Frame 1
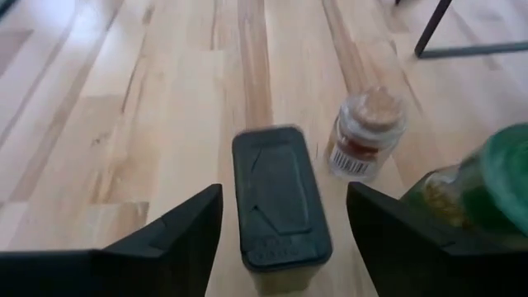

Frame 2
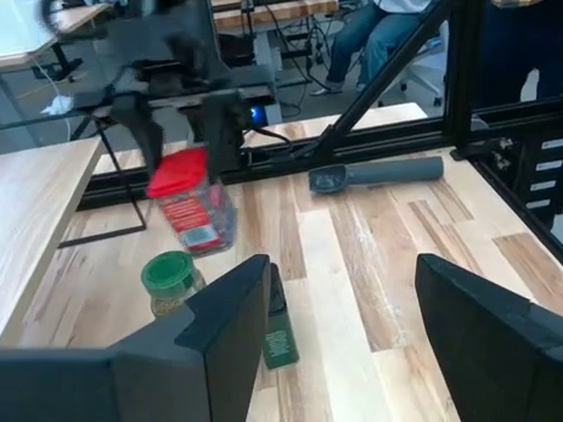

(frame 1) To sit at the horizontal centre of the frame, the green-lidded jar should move left.
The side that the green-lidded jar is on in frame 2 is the left.
